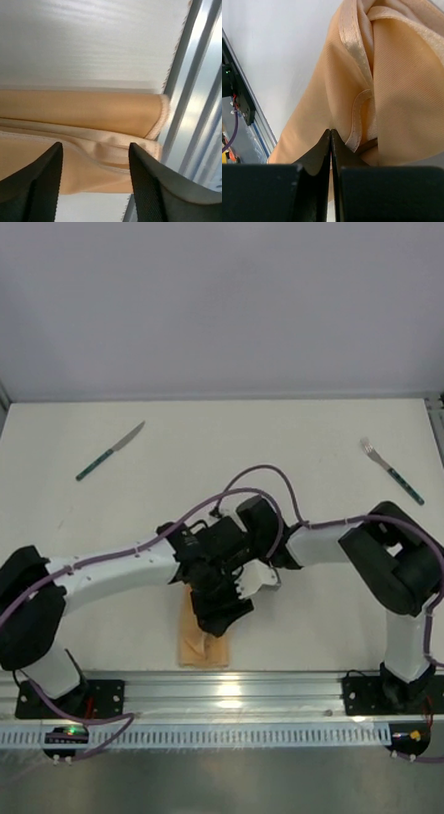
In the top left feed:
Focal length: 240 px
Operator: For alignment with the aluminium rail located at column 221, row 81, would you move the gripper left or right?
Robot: right
